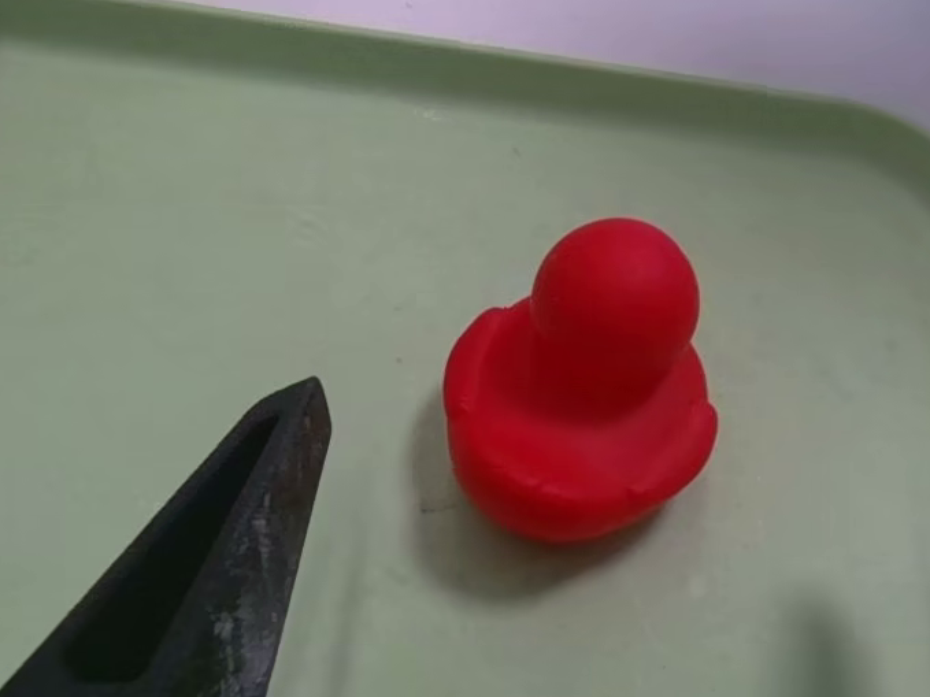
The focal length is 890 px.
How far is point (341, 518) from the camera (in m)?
0.150
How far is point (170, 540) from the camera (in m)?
0.089
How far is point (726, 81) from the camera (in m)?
0.206
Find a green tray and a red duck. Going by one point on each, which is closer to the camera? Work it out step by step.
Green tray: pixel (59, 286), depth ≈ 16.6 cm
Red duck: pixel (581, 423), depth ≈ 13.8 cm
Depths: 13.8 < 16.6
Closer: red duck
